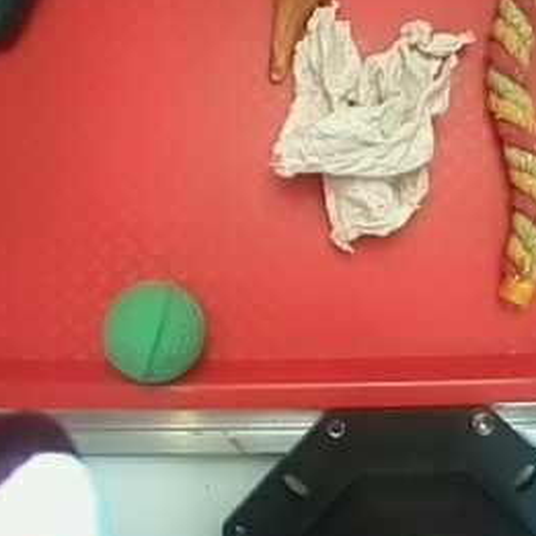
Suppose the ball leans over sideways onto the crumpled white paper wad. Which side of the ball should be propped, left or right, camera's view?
right
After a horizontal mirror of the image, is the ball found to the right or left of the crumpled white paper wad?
right
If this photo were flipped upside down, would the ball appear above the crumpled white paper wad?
yes
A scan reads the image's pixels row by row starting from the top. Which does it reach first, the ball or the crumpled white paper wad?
the crumpled white paper wad
